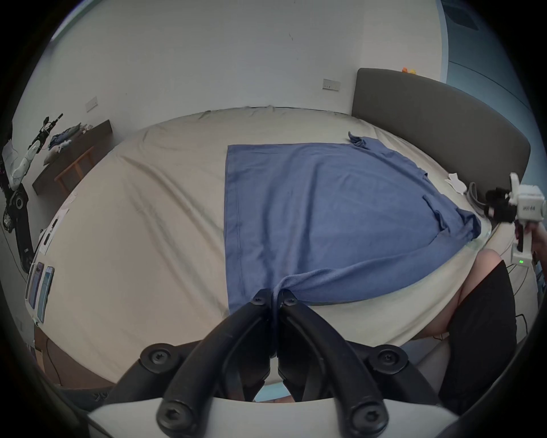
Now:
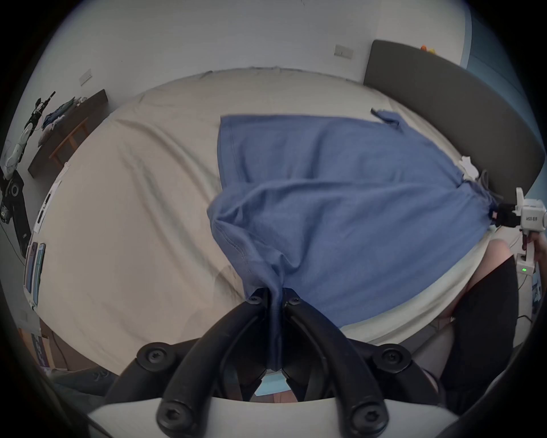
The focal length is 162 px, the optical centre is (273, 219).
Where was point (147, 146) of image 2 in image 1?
[157, 192]
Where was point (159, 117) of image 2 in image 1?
[164, 162]
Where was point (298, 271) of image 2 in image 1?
hidden
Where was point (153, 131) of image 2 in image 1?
[161, 177]
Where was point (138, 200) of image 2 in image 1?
[155, 245]
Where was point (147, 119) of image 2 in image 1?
[153, 162]
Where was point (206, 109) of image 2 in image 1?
[208, 158]
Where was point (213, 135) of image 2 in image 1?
[217, 187]
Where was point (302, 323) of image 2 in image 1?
on the gripper
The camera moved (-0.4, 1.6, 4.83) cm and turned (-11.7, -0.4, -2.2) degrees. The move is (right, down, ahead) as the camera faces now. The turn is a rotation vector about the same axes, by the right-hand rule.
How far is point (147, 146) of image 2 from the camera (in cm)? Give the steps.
Match in image 1: (157, 192)
Lens distortion: too large to triangulate
Estimated depth ≈ 24.4 cm
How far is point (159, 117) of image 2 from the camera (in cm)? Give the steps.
Match in image 1: (164, 162)
Lens distortion: too large to triangulate
Estimated depth ≈ 33.3 cm
